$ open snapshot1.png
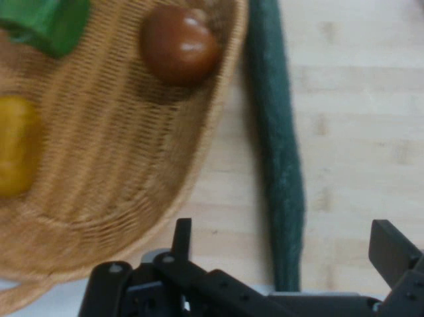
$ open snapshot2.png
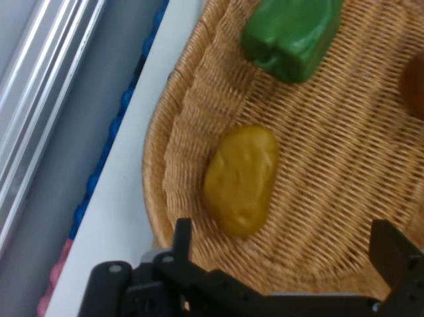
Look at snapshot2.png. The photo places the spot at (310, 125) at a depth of thirty-seven centimetres.
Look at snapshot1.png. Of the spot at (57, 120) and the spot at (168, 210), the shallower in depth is the spot at (168, 210).
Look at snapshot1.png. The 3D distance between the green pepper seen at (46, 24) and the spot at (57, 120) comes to nine centimetres.
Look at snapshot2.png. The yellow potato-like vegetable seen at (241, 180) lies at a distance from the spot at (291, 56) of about eleven centimetres.
